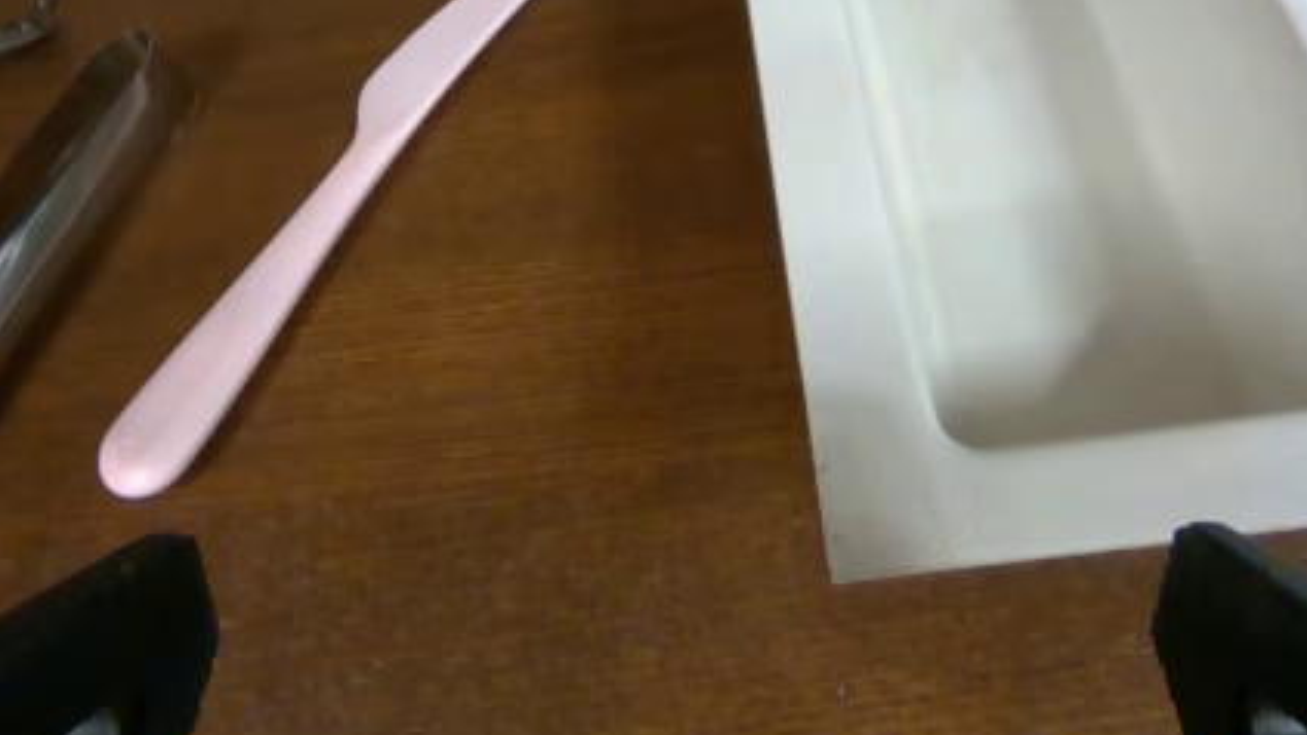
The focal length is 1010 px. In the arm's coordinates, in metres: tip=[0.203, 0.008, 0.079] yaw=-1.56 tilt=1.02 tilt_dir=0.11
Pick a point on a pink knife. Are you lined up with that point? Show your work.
Pink knife: pixel (165, 427)
Where the gripper would land if lowered straight down: (771, 706)
Offset right in the image ≈ -0.129 m
Offset up in the image ≈ 0.055 m
Image right, in the arm's axes = (cos(yaw), sin(yaw)) = (cos(-1.56), sin(-1.56)) = (0.011, -1.000)
Image up, in the arm's axes = (-sin(yaw), cos(yaw)) = (1.000, 0.011)
Move = offset right * image right + offset up * image up = -0.129 * (0.011, -1.000) + 0.055 * (1.000, 0.011) = (0.054, 0.130) m
Target = tip + move = (0.203, 0.008) + (0.054, 0.130) = (0.257, 0.138) m
Length of the move = sqrt(0.054^2 + 0.130^2) = 0.141 m
Lined up (within 0.02 m)? 0.141 >= 0.02, so no
